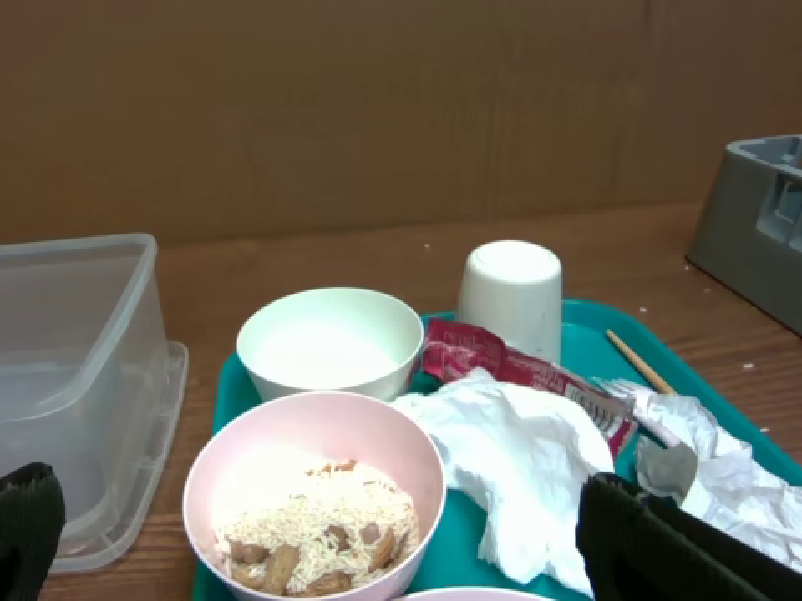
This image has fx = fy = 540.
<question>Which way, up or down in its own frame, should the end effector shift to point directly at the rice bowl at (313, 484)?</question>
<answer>down</answer>
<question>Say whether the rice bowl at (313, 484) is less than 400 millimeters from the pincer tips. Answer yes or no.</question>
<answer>yes</answer>
